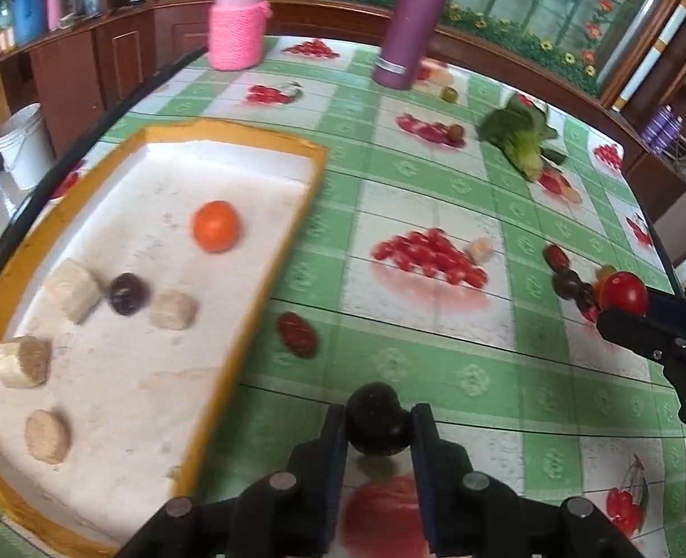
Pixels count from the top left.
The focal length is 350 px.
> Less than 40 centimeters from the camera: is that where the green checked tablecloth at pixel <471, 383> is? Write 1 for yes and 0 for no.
1
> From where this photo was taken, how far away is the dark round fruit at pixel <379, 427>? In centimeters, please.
10.4 centimeters or so.
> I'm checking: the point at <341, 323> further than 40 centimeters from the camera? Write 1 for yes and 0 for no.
0
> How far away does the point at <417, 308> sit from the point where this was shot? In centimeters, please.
About 23.4 centimeters.
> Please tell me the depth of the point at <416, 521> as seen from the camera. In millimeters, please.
Roughly 153 millimeters.
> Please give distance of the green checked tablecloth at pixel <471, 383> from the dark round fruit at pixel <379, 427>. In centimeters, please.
It comes to 12.9 centimeters.
